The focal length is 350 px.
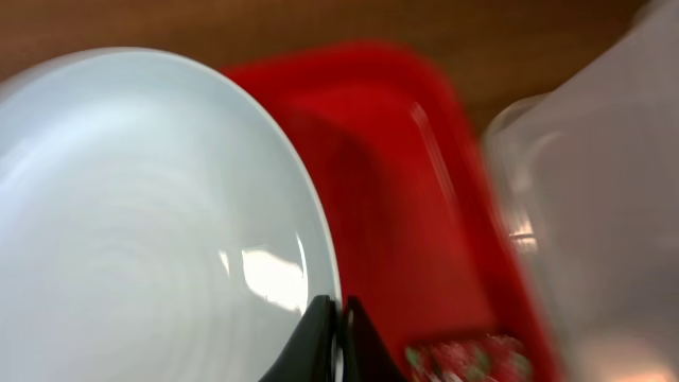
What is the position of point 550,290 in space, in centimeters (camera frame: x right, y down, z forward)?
(10.7, 5.0, 17.4)

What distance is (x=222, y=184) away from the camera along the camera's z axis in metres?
0.10

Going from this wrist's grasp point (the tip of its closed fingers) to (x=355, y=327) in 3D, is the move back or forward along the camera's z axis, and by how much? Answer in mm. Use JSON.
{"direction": "back", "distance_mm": 23}

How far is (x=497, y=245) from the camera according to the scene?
0.17m

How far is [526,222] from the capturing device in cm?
17.9

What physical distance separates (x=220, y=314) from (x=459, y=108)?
158 mm

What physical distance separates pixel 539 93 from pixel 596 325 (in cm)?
12.8

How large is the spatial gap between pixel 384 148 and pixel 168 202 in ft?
0.36

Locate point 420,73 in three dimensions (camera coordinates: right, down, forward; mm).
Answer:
(41, -61, 176)

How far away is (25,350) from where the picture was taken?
0.284ft

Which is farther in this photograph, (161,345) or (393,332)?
(393,332)

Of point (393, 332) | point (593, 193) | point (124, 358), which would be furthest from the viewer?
point (593, 193)

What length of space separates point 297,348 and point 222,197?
49 mm

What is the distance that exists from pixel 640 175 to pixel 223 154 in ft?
0.73

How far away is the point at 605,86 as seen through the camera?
19.6cm

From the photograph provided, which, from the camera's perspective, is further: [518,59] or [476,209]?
[518,59]

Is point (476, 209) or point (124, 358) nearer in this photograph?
point (124, 358)

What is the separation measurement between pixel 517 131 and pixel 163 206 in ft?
0.57

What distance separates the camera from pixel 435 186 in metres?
0.18

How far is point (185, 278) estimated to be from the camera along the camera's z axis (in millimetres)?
94

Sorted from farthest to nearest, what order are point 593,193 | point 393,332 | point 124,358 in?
point 593,193 > point 393,332 > point 124,358

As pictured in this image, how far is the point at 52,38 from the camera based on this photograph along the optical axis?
0.17 metres

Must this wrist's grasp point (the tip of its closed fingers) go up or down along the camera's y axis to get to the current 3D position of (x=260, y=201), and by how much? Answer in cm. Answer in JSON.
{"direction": "up", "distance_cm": 3.1}

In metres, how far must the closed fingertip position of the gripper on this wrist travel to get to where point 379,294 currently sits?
0.07

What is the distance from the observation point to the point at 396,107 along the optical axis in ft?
0.59

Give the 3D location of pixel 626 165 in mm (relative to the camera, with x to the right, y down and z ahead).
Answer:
(161, -15, 191)

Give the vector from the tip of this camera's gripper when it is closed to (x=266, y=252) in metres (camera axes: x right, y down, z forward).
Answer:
(-0.019, -0.017, 0.001)
